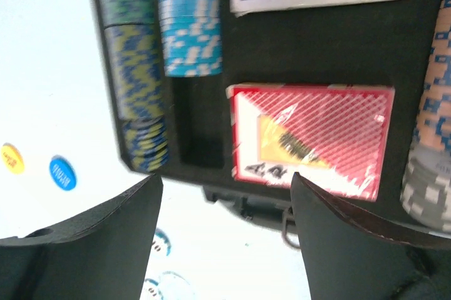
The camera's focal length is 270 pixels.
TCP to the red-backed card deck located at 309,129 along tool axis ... 3 centimeters.
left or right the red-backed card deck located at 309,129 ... Right.
